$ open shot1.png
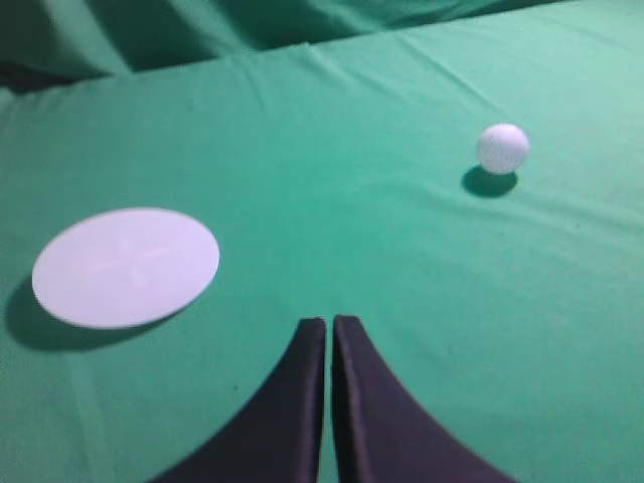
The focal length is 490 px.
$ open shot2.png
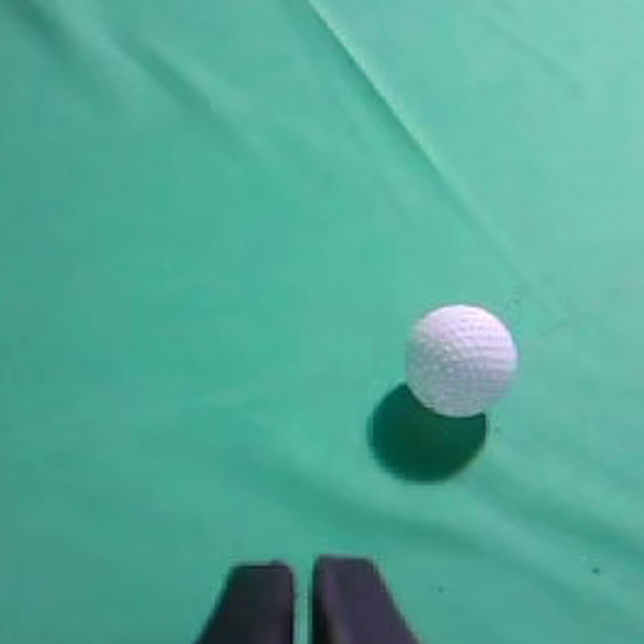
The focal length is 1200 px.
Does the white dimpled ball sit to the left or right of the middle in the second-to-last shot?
Right.

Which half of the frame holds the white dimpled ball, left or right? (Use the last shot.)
Right.

